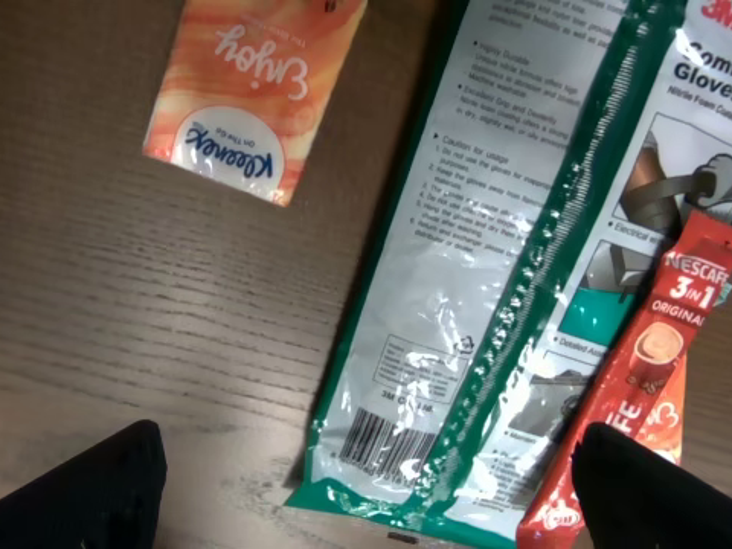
How far apart are pixel (359, 153) and pixel (612, 232) in real space, point to point in inches? Roughly is fine. Leave out the unit. -> 4
How far apart are pixel (73, 339) and pixel (11, 436) in real space, point to point in inches? Roughly is fine. Leave out the unit. -> 2
How far apart are pixel (598, 180) and pixel (217, 124) in real space, point to point in inches? Roughly is fine. Leave out the unit. -> 5
How far from the camera would you say pixel (217, 124) is in inches? Roughly is fine. Leave out the unit. -> 6
Give me the depth of pixel (73, 339). Use inches. Roughly is fine. Leave out the unit. -> 8
Range to pixel (359, 153) in inches? Roughly is fine. Leave out the unit. -> 8
distance from camera to pixel (272, 38) in inches? Roughly is fine. Leave out the unit. -> 6
